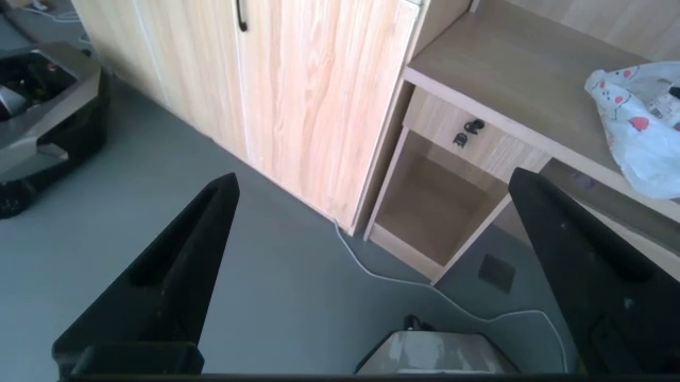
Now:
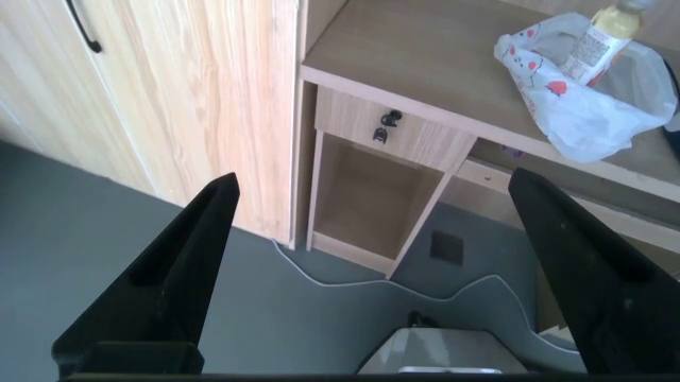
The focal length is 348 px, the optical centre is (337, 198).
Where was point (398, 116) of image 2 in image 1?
[481, 125]
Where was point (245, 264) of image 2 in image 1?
[307, 238]
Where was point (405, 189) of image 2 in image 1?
[468, 206]
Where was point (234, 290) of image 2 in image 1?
[292, 257]
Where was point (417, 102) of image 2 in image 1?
[501, 115]
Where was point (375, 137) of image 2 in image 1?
[455, 141]
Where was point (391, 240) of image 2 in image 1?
[444, 247]
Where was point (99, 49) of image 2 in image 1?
[245, 28]
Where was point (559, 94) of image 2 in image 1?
[640, 130]
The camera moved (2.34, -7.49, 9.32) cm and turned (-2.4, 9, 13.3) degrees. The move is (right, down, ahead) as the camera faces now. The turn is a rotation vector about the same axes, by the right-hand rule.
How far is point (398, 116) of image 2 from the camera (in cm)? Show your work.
Same point in image 1: (481, 125)
Lens distortion: small
With the camera's turn undone = (481, 125) rotated by (2.4, -9, -13.3) degrees = (401, 89)
Parallax in y = 89 - 116 = -27 px
Pixels from centre = 89 - 198 = -109 px
Depth = (focal length * move down - pixels from centre * move ahead) / parallax = (348 * (-7.49) - (-109) * 9.32) / (-27) = (-2606.52 - (-1015.88)) / (-27) = -1590.64 / (-27) = 58.9 cm
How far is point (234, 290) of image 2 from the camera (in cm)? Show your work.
Same point in image 1: (292, 257)
Lens distortion: small
With the camera's turn undone = (292, 257) rotated by (2.4, -9, -13.3) degrees = (249, 259)
Parallax in y = 259 - 290 = -31 px
Pixels from centre = 259 - 198 = 61 px
Depth = (focal length * move down - pixels from centre * move ahead) / parallax = (348 * (-7.49) - 61 * 9.32) / (-31) = (-2606.52 - 568.52) / (-31) = -3175.04 / (-31) = 102.4 cm
